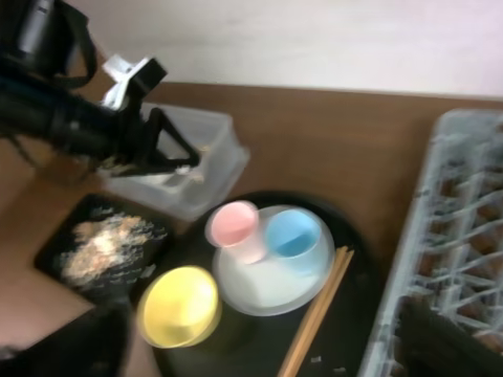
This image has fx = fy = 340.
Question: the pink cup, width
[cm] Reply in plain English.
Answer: Roughly 7.4 centimeters.

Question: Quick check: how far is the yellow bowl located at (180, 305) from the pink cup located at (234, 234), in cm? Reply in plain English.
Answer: Estimated: 15.2 centimeters.

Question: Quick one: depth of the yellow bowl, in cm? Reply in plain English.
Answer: Maybe 53.8 centimeters.

